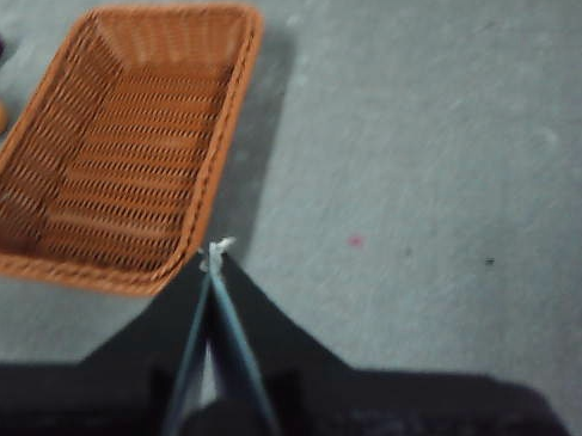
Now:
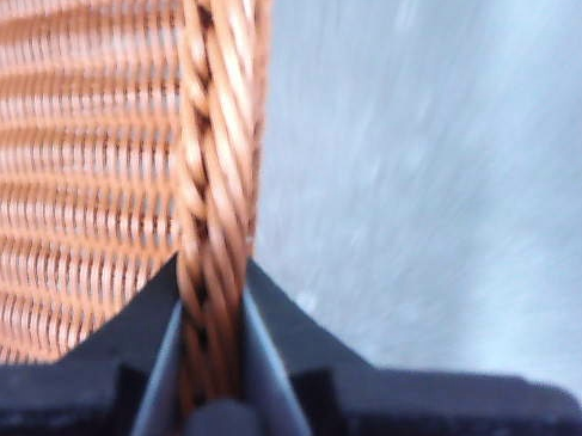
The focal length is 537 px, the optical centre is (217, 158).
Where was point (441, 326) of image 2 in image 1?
[311, 160]
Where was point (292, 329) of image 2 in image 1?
on the gripper
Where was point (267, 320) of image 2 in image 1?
on the gripper
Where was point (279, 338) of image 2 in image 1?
on the gripper
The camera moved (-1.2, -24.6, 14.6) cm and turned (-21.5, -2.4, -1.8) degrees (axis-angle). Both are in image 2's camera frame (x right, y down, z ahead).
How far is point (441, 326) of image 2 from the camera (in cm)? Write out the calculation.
Same point in image 1: (311, 160)
Lens distortion: small
Corrected for the turn = (311, 160) rotated by (21.5, 2.4, 1.8) degrees = (346, -48)
Parallax in y = -48 − 326 = -374 px
Pixels from centre = -48 − 158 = -206 px
Depth = (focal length × move down − pixels from centre × move ahead) / parallax = (537 × (-24.6) − (-206) × 14.6) / (-374) = (-13210.2 − (-3007.6)) / (-374) = -10202.6 / (-374) = 27.3 cm
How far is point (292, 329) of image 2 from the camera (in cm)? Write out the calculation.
Same point in image 1: it moves with the camera, so can't triangulate
Depth by eye ≈ 9.2 cm
